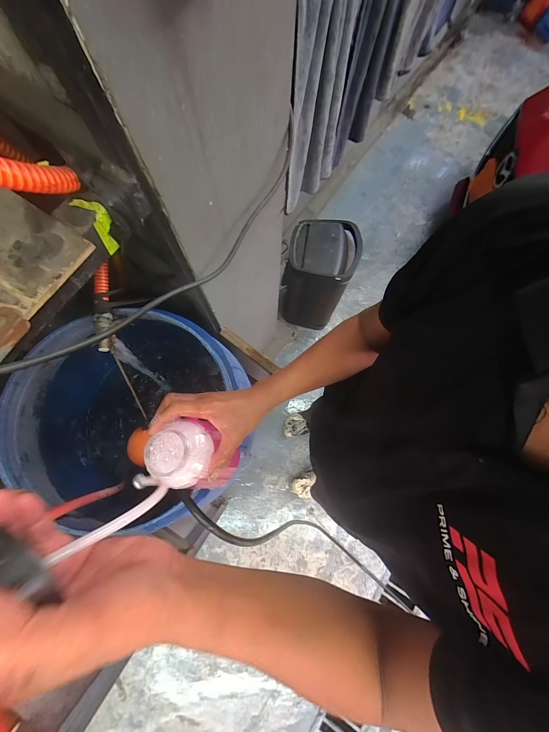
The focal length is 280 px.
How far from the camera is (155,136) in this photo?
11.62 inches

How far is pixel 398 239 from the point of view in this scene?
175.9 cm

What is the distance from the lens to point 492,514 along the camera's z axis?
18.6 centimetres

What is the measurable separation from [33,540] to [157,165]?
1.243ft

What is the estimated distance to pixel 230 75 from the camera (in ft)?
1.046

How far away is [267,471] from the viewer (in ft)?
4.831

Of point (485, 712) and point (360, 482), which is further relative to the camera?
point (360, 482)

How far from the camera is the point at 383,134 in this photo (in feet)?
5.903

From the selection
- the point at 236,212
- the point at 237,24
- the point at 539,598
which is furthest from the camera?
the point at 236,212

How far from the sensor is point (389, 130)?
5.937ft

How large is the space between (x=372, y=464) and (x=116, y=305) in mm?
517

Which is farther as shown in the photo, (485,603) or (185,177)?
(185,177)

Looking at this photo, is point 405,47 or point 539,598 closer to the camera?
point 539,598

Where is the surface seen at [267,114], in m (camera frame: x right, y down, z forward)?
(-0.011, -0.381, 0.418)

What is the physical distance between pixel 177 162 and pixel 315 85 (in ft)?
1.617

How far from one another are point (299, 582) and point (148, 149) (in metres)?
0.486

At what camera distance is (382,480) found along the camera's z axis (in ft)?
0.934

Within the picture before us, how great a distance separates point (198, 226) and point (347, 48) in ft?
1.817

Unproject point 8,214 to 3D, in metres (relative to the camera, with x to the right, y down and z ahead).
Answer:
(-0.285, -0.163, 0.295)

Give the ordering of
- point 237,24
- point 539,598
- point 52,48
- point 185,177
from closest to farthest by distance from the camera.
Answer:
point 539,598 < point 52,48 < point 237,24 < point 185,177

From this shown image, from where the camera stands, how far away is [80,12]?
19.3 cm

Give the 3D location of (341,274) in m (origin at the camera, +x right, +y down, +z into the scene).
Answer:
(0.267, -0.363, 1.094)

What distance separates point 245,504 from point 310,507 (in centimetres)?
34.1
